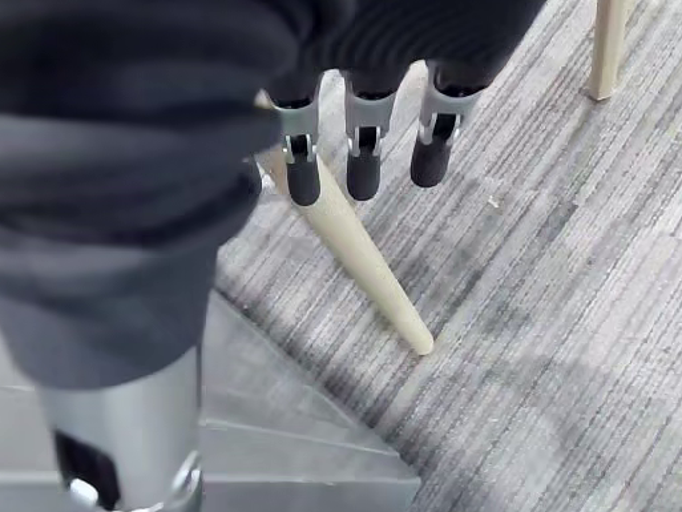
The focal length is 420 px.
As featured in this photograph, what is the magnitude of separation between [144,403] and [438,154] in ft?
0.423

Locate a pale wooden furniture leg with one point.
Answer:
(351, 249)

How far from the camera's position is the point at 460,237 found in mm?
425

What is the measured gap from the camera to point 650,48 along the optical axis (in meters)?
0.444

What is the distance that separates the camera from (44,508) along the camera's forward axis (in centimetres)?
8.6

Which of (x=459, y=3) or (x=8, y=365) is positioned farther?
(x=8, y=365)

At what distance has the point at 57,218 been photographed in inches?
1.75

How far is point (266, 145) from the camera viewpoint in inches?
2.42

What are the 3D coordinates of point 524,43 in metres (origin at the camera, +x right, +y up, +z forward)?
(0.208, 0.244, 0.512)

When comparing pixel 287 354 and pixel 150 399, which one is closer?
pixel 150 399

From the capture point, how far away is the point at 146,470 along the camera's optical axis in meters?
0.064

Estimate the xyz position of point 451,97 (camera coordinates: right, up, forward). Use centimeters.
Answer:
(3.2, 4.6, 12.8)

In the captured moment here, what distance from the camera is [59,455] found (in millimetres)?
60

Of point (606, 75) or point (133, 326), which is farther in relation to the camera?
point (606, 75)

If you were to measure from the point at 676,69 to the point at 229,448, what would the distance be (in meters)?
0.505

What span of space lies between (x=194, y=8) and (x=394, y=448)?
37.2cm

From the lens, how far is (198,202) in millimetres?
53

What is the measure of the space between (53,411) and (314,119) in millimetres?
109
